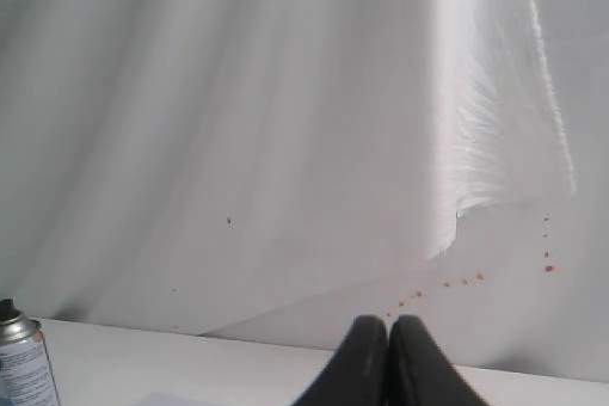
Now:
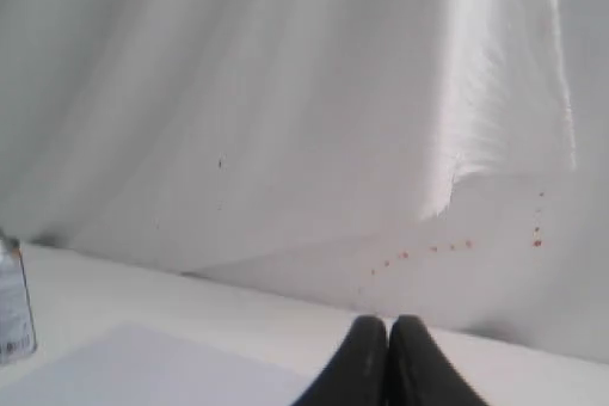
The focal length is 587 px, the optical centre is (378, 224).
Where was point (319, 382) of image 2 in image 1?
on the gripper
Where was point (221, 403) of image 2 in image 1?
out of view
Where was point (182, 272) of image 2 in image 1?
[199, 334]
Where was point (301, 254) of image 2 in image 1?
[315, 304]
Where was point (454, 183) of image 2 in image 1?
[458, 217]
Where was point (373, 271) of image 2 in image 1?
[388, 313]
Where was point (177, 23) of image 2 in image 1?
[173, 92]
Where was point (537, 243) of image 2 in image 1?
[549, 268]
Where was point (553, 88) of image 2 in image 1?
[544, 115]
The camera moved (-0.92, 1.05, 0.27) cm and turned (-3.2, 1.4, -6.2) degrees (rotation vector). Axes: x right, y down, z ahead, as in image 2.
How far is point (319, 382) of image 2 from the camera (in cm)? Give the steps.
Match in image 1: it moves with the camera, so can't triangulate
Estimated depth ~ 8.8 cm
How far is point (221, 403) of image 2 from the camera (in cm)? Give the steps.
Match in image 1: out of view, so can't triangulate
Estimated depth ~ 59.9 cm
